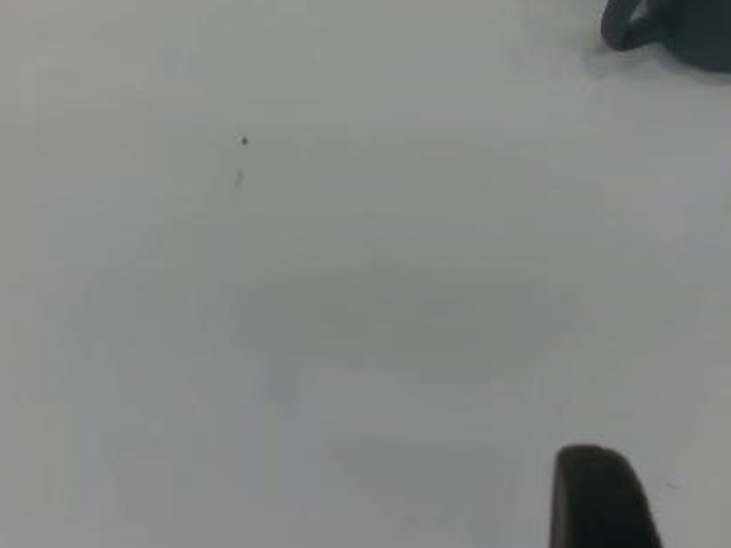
[INFO] depth of the surface at column 285, row 422: 19.5 in
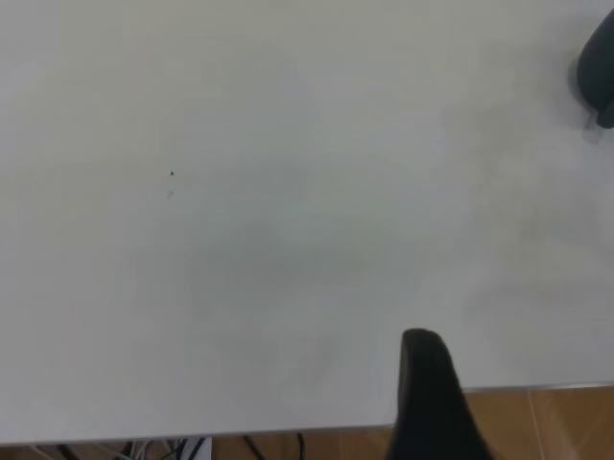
[INFO] depth of the surface at column 598, row 58: 21.8 in
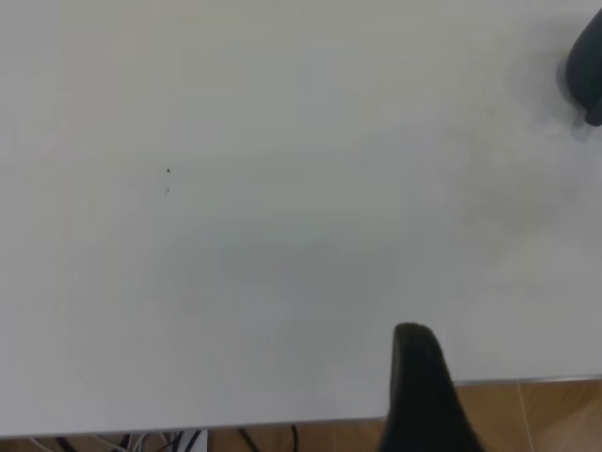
[INFO] depth of the surface at column 229, row 85: 23.5 in
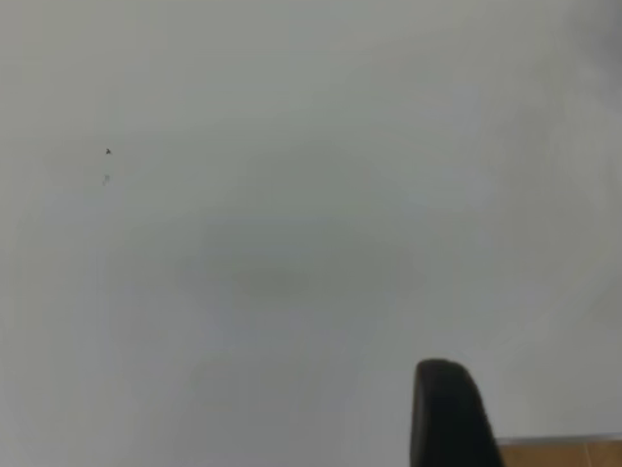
[INFO] depth of the surface at column 245, row 190: 21.2 in
